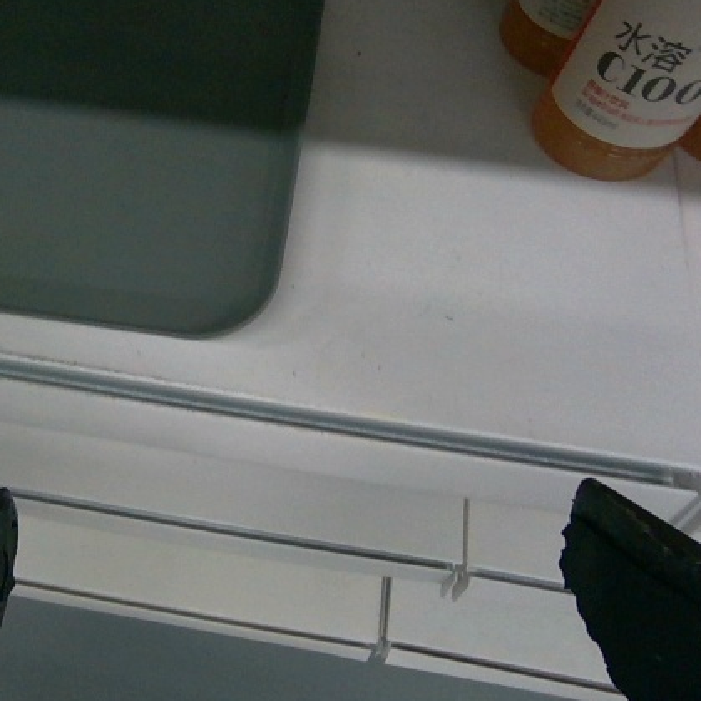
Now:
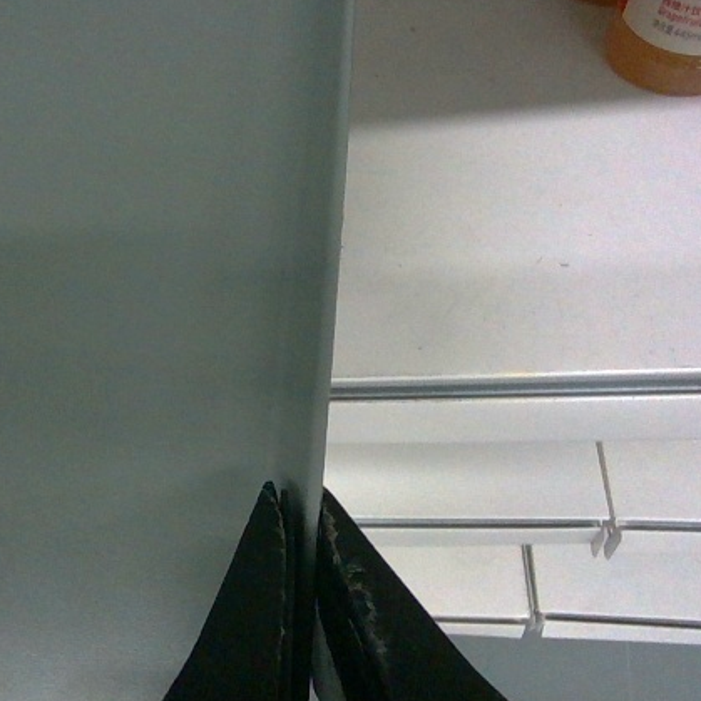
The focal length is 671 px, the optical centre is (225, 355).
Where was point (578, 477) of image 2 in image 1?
[443, 520]
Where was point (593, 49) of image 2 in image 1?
[522, 114]
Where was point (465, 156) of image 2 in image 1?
[381, 190]
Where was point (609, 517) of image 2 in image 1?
[462, 563]
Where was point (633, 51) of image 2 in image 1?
[555, 124]
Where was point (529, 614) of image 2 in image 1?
[377, 640]
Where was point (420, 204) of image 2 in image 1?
[327, 229]
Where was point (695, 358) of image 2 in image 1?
[546, 432]
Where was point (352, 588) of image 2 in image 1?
on the gripper
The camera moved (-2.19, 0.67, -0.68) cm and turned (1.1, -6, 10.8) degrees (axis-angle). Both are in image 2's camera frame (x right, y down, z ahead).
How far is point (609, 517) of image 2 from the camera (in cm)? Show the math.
Match in image 1: (462, 563)
Lens distortion: small
Corrected for the turn = (462, 563) rotated by (-1.1, 6, -10.8) degrees = (584, 530)
Parallax in x = 584 - 609 = -25 px
Pixels from centre = 584 - 225 = 359 px
Depth = (focal length × move right - pixels from centre × move ahead) / parallax = (671 × (-2.19) - 359 × (-0.68)) / (-25) = (-1469.49 - (-244.12)) / (-25) = -1225.37 / (-25) = 49.0 cm
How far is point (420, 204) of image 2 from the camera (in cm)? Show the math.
Match in image 1: (327, 229)
Lens distortion: small
Corrected for the turn = (327, 229) rotated by (-1.1, 6, -10.8) degrees = (374, 216)
Parallax in x = 374 - 420 = -46 px
Pixels from centre = 374 - 225 = 149 px
Depth = (focal length × move right - pixels from centre × move ahead) / parallax = (671 × (-2.19) - 149 × (-0.68)) / (-46) = (-1469.49 - (-101.32)) / (-46) = -1368.17 / (-46) = 29.7 cm
